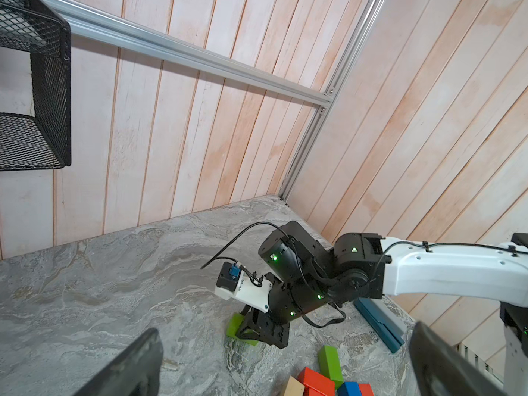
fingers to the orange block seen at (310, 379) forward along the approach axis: 18.5 cm
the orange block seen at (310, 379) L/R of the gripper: right
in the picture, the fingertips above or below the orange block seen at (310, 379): above
